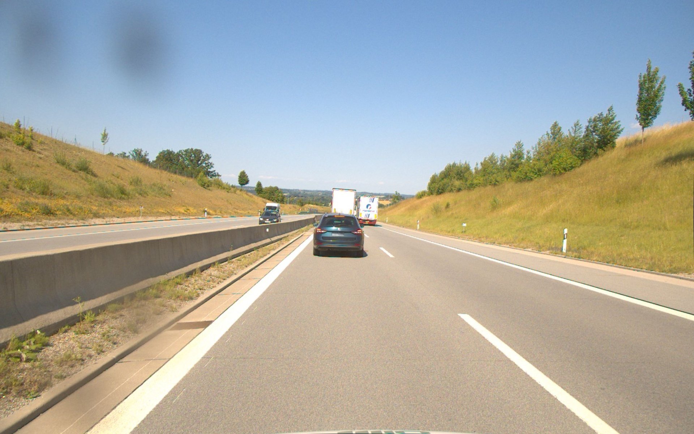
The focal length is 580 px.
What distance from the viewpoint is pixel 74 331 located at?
6680mm

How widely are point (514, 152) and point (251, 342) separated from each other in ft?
245

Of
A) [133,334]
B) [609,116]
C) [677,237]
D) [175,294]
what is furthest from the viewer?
[609,116]

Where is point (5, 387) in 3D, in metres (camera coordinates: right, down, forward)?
(-2.81, 1.34, 4.73)

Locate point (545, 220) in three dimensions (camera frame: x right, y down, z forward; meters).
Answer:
(12.75, 0.44, 38.61)

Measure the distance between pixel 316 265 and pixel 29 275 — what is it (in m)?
11.1

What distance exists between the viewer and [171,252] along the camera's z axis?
1172cm

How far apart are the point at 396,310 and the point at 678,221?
755 inches

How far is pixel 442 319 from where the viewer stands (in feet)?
28.2

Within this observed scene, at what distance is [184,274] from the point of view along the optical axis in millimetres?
11875

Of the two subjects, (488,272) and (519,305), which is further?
(488,272)

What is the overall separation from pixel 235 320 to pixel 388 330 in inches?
87.3

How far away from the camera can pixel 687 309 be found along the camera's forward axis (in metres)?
9.99

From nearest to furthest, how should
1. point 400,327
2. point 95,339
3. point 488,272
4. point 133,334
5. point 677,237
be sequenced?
1. point 95,339
2. point 133,334
3. point 400,327
4. point 488,272
5. point 677,237

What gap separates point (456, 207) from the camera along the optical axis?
7942 centimetres

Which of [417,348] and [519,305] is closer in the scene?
[417,348]

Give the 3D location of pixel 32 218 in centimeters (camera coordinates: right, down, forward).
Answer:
(-1899, 29, 3462)

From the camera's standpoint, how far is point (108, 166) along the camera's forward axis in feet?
242

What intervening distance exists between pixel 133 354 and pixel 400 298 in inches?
208

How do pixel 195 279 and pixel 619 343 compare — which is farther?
pixel 195 279

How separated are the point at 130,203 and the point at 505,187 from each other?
4177 cm

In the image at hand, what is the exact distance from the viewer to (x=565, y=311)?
9.51 metres

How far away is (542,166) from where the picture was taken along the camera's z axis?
213 ft
